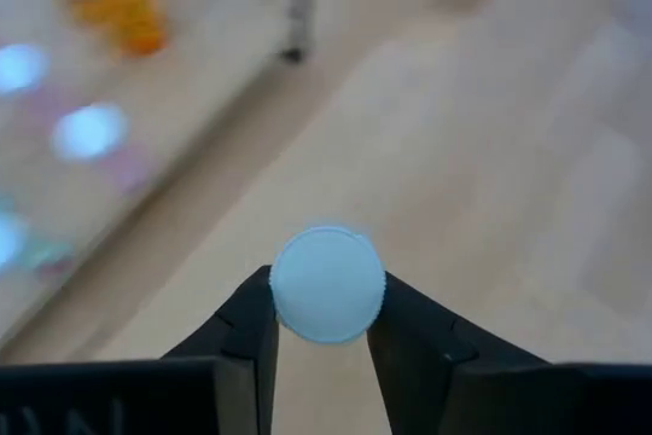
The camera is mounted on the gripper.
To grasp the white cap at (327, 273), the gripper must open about 26 mm.
